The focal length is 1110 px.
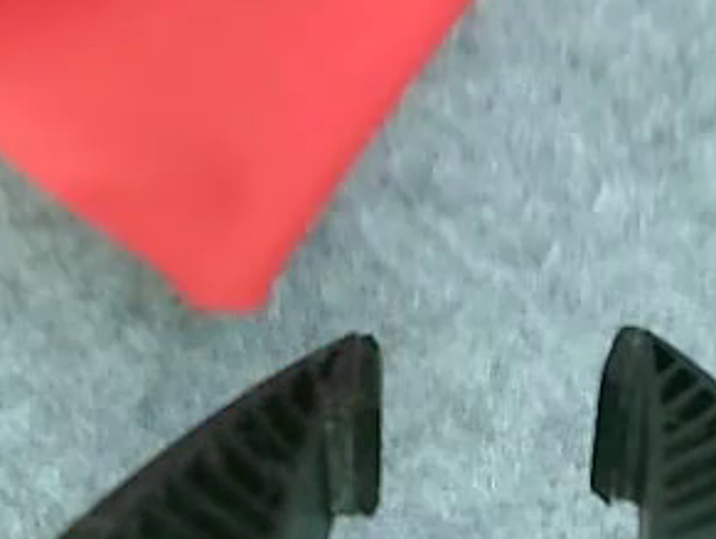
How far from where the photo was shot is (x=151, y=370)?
0.259 metres

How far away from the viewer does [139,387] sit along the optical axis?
26.0 centimetres

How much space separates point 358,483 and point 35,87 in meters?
0.134

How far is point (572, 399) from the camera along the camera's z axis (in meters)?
0.248

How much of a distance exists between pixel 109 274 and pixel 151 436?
0.123 ft

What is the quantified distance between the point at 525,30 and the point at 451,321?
0.067 meters

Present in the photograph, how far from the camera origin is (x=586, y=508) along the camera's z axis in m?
0.251

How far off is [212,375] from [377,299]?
0.133ft

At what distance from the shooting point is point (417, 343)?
9.87 inches

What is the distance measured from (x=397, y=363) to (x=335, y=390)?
13.1 cm

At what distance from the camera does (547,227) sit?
0.799ft

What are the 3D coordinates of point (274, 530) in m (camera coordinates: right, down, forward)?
(-0.007, 0.023, 0.103)

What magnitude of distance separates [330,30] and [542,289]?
7.4 cm

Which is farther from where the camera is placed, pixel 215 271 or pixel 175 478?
pixel 215 271

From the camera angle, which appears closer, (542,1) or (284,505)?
(284,505)

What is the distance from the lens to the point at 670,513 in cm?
9.8

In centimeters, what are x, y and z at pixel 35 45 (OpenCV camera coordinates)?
(-6.2, -4.4, 22.4)

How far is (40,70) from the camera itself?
225 mm

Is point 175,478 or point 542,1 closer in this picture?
point 175,478

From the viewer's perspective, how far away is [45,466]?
0.266 metres

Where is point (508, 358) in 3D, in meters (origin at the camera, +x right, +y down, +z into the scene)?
(0.033, 0.020, 0.249)
